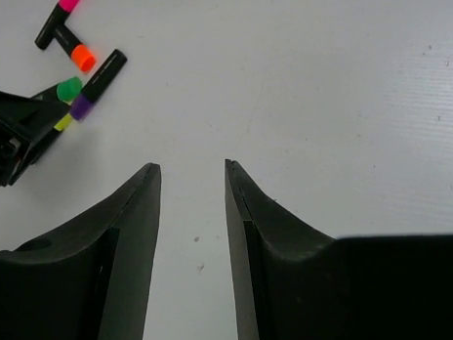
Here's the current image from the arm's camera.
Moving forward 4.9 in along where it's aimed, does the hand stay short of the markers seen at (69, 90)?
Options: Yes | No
Yes

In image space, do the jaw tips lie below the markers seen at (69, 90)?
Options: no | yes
yes

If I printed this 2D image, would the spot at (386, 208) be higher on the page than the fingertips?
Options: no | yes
no

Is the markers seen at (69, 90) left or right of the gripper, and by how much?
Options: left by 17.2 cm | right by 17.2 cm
left by 17.2 cm

